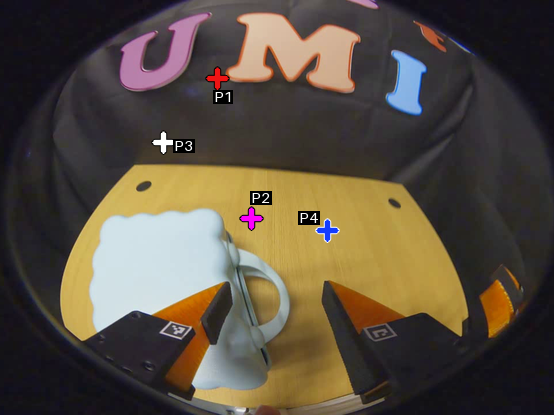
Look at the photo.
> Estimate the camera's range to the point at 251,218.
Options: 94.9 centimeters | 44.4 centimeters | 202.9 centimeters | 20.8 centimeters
44.4 centimeters
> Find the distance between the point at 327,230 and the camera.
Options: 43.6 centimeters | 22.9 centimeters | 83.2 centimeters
43.6 centimeters
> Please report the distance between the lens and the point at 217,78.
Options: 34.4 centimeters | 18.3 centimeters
34.4 centimeters
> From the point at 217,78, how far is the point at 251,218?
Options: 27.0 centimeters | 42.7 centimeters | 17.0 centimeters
42.7 centimeters
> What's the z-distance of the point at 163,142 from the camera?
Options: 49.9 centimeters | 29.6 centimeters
49.9 centimeters
